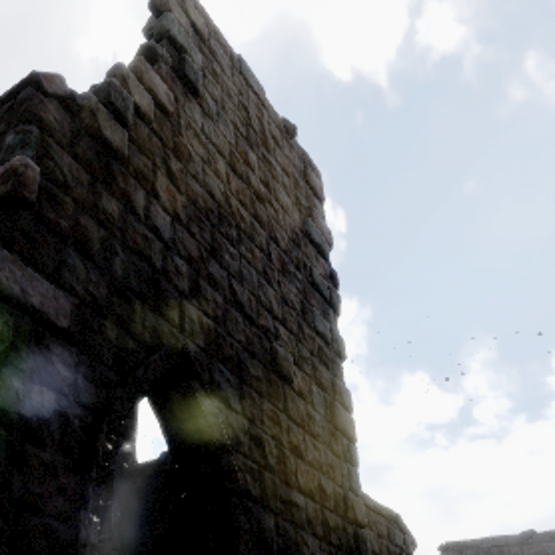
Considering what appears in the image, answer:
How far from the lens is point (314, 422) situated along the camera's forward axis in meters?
7.85

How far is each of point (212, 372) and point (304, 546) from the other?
2137mm

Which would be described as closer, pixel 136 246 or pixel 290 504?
pixel 136 246

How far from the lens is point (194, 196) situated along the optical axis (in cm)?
701

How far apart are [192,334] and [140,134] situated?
202 centimetres

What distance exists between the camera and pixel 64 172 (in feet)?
16.4

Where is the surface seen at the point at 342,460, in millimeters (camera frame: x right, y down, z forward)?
(818, 2336, 8257)

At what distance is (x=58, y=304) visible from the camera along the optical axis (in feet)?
14.1

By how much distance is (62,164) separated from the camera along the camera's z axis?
5.02 meters

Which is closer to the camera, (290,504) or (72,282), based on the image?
(72,282)

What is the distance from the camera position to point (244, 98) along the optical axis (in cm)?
957

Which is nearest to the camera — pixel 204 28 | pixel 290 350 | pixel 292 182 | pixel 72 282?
pixel 72 282

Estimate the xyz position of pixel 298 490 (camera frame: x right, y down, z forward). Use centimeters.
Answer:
(23, 228, 679)

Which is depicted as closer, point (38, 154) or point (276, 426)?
point (38, 154)

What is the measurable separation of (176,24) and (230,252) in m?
2.77

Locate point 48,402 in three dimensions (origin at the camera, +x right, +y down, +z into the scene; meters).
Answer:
(-1.46, 0.78, 3.88)

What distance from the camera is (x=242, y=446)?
6.02 m

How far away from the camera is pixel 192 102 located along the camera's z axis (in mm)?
7841

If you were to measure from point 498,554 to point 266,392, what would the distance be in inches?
833

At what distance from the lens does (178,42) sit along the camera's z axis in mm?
7904

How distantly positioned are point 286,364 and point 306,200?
12.5 ft

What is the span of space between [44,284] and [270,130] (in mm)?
6437

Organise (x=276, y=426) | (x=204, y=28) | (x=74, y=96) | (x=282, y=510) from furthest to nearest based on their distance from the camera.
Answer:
1. (x=204, y=28)
2. (x=276, y=426)
3. (x=282, y=510)
4. (x=74, y=96)
